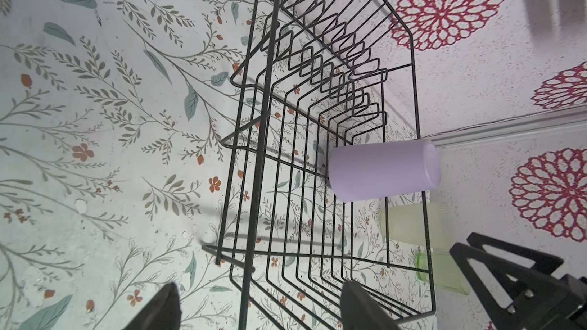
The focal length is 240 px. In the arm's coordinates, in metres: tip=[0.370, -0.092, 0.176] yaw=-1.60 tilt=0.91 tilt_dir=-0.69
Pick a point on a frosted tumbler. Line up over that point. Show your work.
Frosted tumbler: pixel (374, 171)
Going straight down, the gripper lands at: (144, 249)
Error right in the image ≈ 0.272 m
Error up in the image ≈ 0.083 m
Image right, in the arm's axes = (cos(yaw), sin(yaw)) = (cos(-1.60), sin(-1.60)) = (-0.029, -1.000)
Image up, in the arm's axes = (-sin(yaw), cos(yaw)) = (1.000, -0.029)
Move = error right · image right + error up · image up = 0.272 · (-0.029, -1.000) + 0.083 · (1.000, -0.029) = (0.075, -0.274) m
Goal = tip + move = (0.370, -0.092) + (0.075, -0.274) = (0.445, -0.366) m
Distance to move = √(0.075² + (-0.274)²) = 0.284 m
Lined up already (within 0.02 m)? 0.284 ≥ 0.02, so no
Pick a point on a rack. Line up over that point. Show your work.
Rack: pixel (311, 77)
Going straight down, the gripper lands at: (144, 249)
Error right in the image ≈ 0.233 m
Error up in the image ≈ 0.237 m
Image right, in the arm's axes = (cos(yaw), sin(yaw)) = (cos(-1.60), sin(-1.60)) = (-0.029, -1.000)
Image up, in the arm's axes = (-sin(yaw), cos(yaw)) = (1.000, -0.029)
Move = error right · image right + error up · image up = 0.233 · (-0.029, -1.000) + 0.237 · (1.000, -0.029) = (0.230, -0.240) m
Goal = tip + move = (0.370, -0.092) + (0.230, -0.240) = (0.600, -0.332) m
Distance to move = √(0.230² + (-0.240)²) = 0.332 m
Lined up already (within 0.02 m)? 0.332 ≥ 0.02, so no
